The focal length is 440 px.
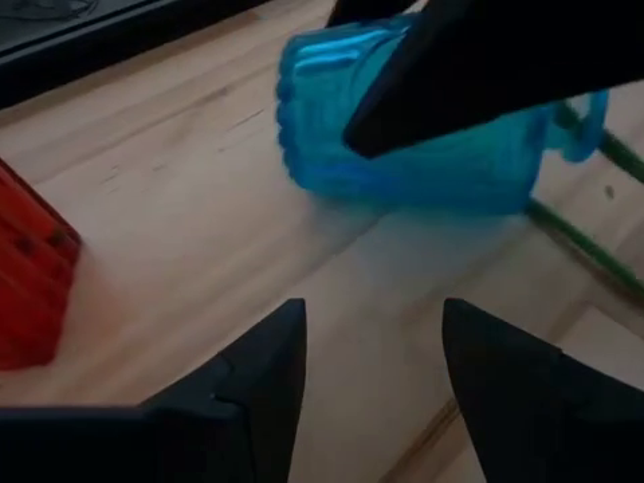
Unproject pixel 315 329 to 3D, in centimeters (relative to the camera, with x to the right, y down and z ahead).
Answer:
(-0.2, 2.7, 13.5)

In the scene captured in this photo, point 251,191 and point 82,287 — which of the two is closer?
point 82,287

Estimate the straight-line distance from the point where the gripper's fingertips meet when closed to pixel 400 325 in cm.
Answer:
2.8

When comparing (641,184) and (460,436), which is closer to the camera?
(460,436)

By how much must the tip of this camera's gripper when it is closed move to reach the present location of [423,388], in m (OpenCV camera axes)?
(0.015, 0.022, 0.013)

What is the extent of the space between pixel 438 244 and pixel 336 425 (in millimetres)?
72

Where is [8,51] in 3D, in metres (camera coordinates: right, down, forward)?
(-0.153, -0.093, 0.217)

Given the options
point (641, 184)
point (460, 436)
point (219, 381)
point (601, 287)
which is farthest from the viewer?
point (641, 184)

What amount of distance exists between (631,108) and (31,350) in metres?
0.26

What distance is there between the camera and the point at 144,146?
7.67 inches

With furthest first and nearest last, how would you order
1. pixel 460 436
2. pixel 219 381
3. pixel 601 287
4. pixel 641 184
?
pixel 641 184
pixel 601 287
pixel 460 436
pixel 219 381

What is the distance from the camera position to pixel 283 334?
82mm

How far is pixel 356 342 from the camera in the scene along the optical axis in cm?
13.2

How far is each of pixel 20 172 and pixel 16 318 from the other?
0.09 m

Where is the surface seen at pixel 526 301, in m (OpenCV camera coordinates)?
(0.066, 0.019, 0.138)

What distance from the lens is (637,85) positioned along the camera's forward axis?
0.21 m

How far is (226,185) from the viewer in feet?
0.58

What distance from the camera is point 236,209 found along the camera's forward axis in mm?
168

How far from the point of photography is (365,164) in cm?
13.1

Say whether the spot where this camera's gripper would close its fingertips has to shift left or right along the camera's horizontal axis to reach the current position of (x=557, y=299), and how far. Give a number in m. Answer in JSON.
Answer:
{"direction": "right", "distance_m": 0.062}

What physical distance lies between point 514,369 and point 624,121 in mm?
180

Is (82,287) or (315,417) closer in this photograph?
(315,417)

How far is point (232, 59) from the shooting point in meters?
0.24

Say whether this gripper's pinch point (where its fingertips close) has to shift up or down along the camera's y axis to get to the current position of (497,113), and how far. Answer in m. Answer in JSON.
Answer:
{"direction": "up", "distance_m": 0.047}

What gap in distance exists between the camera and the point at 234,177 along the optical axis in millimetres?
180

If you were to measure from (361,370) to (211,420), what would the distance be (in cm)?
8.4

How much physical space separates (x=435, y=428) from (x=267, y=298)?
64mm
